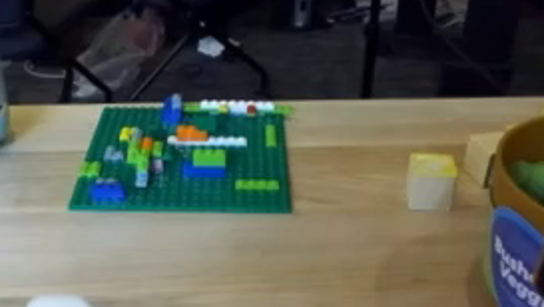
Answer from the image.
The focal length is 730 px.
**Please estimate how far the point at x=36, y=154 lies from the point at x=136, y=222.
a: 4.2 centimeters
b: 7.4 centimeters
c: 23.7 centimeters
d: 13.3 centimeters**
d

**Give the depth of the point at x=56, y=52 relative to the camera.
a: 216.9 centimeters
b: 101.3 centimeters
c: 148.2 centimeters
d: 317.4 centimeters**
a

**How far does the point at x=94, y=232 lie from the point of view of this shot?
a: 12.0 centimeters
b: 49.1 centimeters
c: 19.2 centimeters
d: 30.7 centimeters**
b

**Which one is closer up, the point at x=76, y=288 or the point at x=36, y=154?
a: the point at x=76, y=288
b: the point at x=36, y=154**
a

